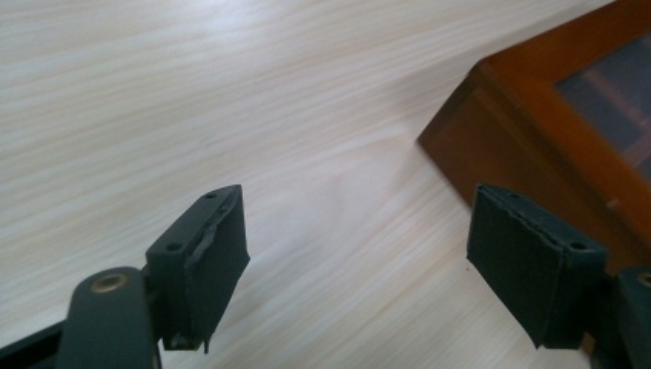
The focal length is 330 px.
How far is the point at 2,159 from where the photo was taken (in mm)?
141

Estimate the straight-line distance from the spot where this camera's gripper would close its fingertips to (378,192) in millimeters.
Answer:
60

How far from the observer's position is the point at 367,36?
0.725 feet

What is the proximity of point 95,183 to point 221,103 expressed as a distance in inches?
2.72

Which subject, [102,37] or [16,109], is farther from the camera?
[102,37]

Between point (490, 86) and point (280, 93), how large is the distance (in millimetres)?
106

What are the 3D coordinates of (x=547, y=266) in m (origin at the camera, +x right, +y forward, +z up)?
(0.046, 0.069, -0.017)

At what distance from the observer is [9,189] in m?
0.14

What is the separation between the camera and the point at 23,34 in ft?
0.55

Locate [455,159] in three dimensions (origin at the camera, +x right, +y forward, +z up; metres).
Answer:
(0.066, 0.169, 0.013)

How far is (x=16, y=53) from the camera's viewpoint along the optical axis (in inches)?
6.44

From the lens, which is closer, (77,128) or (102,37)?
(77,128)

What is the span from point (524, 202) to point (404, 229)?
0.08 m

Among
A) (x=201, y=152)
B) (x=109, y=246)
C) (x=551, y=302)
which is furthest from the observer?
(x=201, y=152)

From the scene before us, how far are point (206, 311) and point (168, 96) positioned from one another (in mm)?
133

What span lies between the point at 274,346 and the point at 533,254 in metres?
0.10

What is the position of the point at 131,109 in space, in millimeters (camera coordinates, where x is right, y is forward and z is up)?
(-96, 163, 37)

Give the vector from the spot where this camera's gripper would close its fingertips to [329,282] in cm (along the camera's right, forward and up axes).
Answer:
(-0.8, 3.2, -3.5)

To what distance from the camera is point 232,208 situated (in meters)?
0.09

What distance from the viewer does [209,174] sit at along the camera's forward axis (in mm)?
156

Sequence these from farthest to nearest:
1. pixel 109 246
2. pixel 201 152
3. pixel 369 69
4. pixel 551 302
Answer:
pixel 369 69, pixel 201 152, pixel 109 246, pixel 551 302

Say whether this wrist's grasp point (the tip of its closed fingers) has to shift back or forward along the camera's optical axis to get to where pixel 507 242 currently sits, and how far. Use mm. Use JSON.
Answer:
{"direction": "back", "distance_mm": 31}

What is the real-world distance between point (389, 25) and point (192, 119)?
0.489 feet

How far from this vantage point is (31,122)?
0.492 ft

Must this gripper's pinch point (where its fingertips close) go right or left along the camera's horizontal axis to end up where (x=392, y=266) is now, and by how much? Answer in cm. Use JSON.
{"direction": "right", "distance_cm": 2.1}

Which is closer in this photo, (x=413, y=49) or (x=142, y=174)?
(x=142, y=174)

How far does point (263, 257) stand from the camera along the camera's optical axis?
14.5 cm
